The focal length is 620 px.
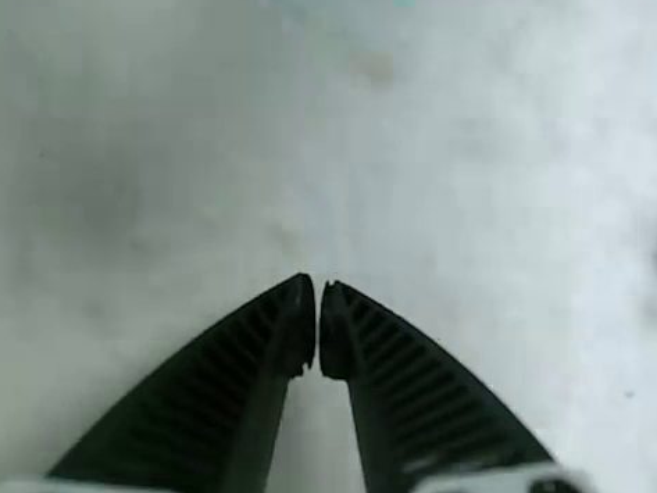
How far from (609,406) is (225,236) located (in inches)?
3.85

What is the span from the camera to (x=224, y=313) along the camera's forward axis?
147mm

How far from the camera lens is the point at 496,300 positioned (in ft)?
0.48

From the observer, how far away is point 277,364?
114mm

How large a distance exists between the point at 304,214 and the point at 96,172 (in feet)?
0.16

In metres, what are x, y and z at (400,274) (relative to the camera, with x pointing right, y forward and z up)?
(0.017, 0.147, -0.007)

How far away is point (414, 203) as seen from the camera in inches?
5.83

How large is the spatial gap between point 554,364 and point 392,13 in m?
0.09

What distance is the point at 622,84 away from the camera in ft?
0.49

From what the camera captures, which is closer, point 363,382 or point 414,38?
point 363,382

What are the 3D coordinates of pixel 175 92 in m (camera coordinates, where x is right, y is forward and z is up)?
(-0.036, 0.150, 0.037)

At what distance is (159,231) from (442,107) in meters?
0.07

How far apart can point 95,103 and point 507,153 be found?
0.10 meters

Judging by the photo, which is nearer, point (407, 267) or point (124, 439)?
point (124, 439)

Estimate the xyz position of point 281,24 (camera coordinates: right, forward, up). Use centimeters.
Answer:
(-1.1, 15.1, 5.4)

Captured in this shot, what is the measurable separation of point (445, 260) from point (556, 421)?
0.04 m

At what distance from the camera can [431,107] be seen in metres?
0.15

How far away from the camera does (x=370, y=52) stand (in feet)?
0.49

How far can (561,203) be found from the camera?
14.8cm

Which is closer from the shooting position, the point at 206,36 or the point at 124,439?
the point at 124,439

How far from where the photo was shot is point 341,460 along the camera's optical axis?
14.5 cm
